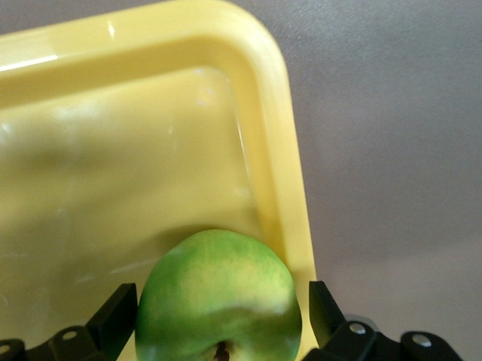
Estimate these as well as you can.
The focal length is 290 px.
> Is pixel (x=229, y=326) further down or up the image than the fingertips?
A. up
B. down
B. down
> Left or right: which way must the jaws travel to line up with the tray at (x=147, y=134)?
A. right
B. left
B. left
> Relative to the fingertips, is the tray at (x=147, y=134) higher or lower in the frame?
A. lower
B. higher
B. higher
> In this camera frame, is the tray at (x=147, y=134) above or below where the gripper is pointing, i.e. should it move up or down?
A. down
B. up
B. up
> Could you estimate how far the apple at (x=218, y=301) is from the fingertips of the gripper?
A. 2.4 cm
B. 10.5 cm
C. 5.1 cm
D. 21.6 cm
C. 5.1 cm
